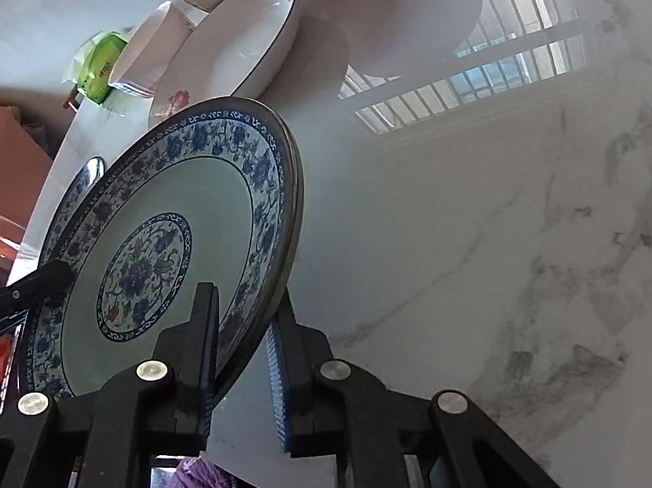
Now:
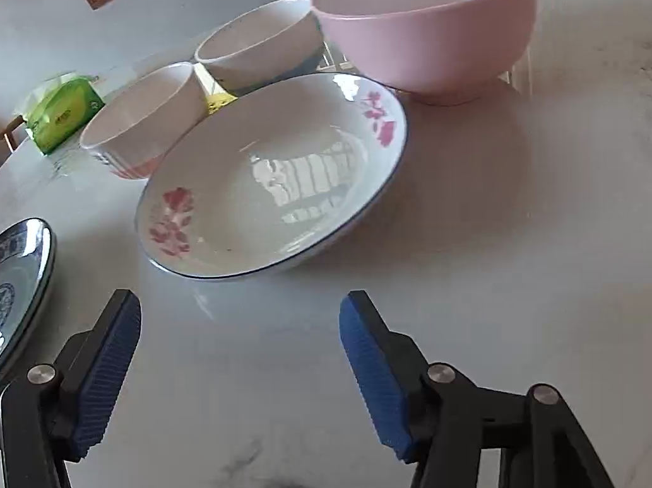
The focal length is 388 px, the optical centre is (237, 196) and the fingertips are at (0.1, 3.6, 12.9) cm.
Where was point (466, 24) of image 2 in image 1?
out of view
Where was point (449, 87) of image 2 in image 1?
out of view
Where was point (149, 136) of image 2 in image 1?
[152, 63]
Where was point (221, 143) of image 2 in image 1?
[199, 52]
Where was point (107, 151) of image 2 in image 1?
[126, 82]
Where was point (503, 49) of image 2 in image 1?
out of view
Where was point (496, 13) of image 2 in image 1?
out of view
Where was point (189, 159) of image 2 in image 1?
[181, 70]
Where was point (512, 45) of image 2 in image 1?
out of view
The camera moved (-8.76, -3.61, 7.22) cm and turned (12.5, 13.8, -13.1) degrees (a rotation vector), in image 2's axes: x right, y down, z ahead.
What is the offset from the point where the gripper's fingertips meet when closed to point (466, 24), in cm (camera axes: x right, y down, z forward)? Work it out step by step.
Match in image 1: out of view, so can't triangulate
Depth ≈ 16.2 cm
Right of the camera ≈ 12.0 cm
Down from the camera ≈ -9.0 cm
Offset = (right, down, depth) - fingertips = (12.0, -9.0, 16.2) - (0.1, 3.6, 12.9) = (11.9, -12.6, 3.3) cm
If I closed now, would that point be between the fingertips? no
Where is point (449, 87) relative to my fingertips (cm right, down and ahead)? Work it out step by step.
Match in image 1: out of view, so can't triangulate
Depth ≈ 20.7 cm
Right of the camera ≈ 13.1 cm
Down from the camera ≈ -6.7 cm
Offset = (right, down, depth) - fingertips = (13.1, -6.7, 20.7) - (0.1, 3.6, 12.9) = (13.0, -10.3, 7.8) cm
If I closed now, would that point be between the fingertips? no
